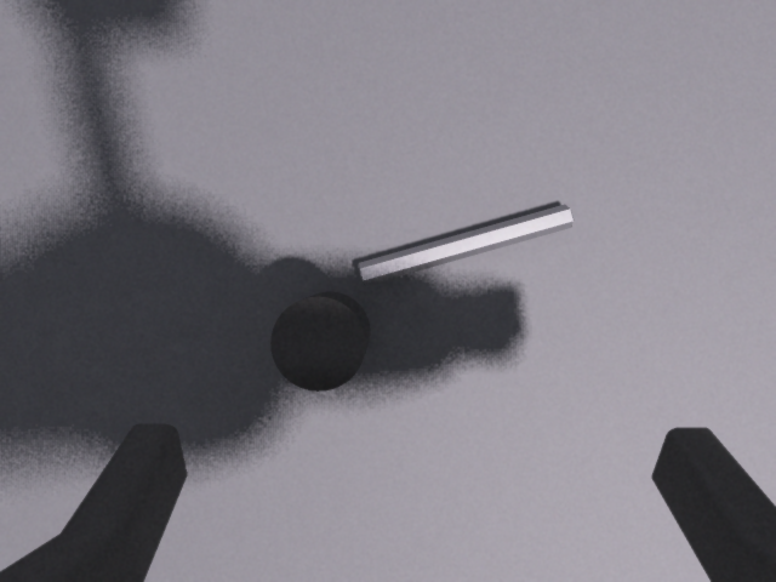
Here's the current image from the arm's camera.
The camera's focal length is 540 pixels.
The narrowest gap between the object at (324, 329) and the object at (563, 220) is 0.6 centimetres.
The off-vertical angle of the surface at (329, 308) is 90°.
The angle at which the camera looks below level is 87°.
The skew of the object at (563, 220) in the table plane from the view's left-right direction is 16°.
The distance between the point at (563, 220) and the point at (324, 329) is 7.9 centimetres.
